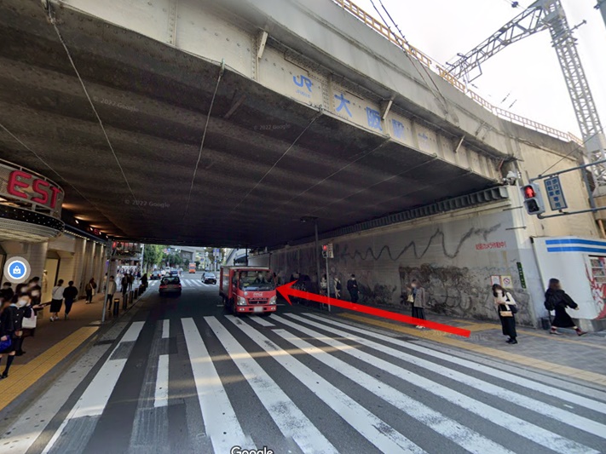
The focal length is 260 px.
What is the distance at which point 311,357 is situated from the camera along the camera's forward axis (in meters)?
7.02

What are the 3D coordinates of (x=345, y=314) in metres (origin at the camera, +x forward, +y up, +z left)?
(14.25, -4.85, -2.38)

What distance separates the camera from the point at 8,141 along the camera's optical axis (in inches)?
300

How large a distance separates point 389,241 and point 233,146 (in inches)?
498

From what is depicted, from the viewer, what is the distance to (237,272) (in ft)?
46.9

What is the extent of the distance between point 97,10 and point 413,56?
872cm

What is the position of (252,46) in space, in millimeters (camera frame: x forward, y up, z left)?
(6000, 4181, 1154)

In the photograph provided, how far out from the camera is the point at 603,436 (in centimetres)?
359

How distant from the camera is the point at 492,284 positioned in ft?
38.1

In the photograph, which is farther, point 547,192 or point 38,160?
point 547,192

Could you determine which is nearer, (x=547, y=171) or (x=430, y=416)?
(x=430, y=416)

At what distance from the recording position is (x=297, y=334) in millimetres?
9653

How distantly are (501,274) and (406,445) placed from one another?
11.0 metres

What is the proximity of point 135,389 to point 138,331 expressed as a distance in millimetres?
6055

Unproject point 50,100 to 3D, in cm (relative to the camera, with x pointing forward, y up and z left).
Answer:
(593, 287, 568)

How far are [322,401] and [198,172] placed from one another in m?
8.93

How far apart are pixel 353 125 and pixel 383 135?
117 centimetres

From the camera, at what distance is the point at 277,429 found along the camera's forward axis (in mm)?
3735

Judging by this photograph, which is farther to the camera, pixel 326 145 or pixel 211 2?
pixel 326 145

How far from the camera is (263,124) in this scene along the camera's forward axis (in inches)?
287

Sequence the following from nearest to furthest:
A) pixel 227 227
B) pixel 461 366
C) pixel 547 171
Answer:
1. pixel 461 366
2. pixel 547 171
3. pixel 227 227

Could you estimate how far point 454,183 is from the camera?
11.8m

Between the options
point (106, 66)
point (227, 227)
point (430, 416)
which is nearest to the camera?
point (430, 416)
